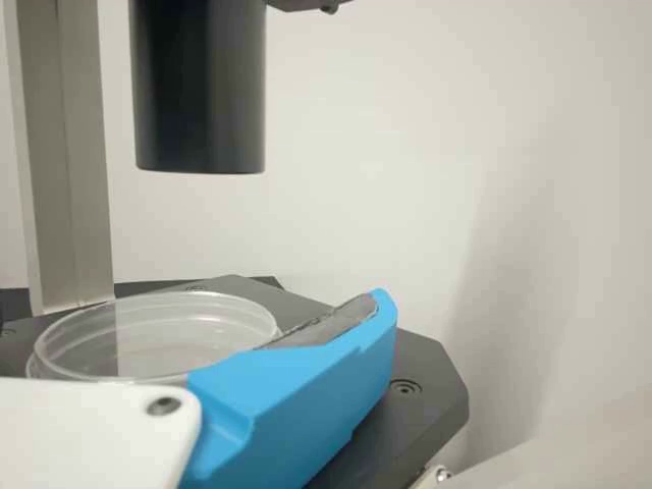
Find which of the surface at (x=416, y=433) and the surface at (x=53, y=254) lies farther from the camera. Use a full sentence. Of the surface at (x=416, y=433) and the surface at (x=53, y=254), the one with the larger depth is the surface at (x=53, y=254).
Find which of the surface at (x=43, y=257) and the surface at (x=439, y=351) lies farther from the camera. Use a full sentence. Of the surface at (x=43, y=257) and the surface at (x=439, y=351), the one with the larger depth is the surface at (x=43, y=257).
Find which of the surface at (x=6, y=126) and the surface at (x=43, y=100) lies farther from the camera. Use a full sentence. Of the surface at (x=6, y=126) and the surface at (x=43, y=100), the one with the larger depth is the surface at (x=6, y=126).
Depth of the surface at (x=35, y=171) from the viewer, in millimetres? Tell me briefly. The scene depth at the surface at (x=35, y=171) is 233 mm.
